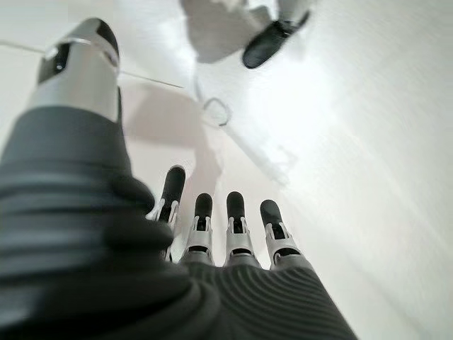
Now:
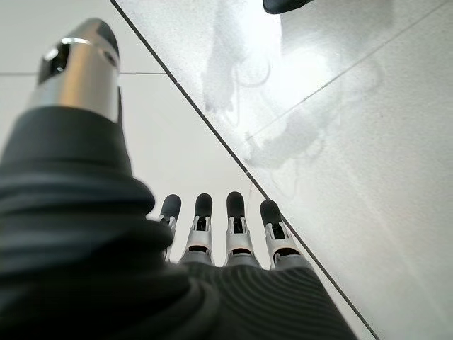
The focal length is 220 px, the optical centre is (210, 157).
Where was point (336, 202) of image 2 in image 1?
[380, 215]
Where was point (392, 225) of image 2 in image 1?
[442, 233]
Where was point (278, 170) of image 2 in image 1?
[312, 186]
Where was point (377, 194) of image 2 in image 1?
[422, 200]
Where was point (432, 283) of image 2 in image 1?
out of view
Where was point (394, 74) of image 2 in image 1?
[421, 72]
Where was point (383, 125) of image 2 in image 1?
[418, 125]
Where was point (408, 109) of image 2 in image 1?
[440, 106]
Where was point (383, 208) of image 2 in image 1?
[431, 215]
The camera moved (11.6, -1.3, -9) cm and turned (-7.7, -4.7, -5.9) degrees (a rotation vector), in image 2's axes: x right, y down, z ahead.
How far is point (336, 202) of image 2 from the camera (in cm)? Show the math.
Same point in image 1: (380, 215)
Lens distortion: too large to triangulate
Depth by eye ≈ 70.2 cm
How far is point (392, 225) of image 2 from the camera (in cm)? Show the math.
Same point in image 1: (442, 233)
Lens distortion: too large to triangulate
Depth by eye ≈ 68.6 cm
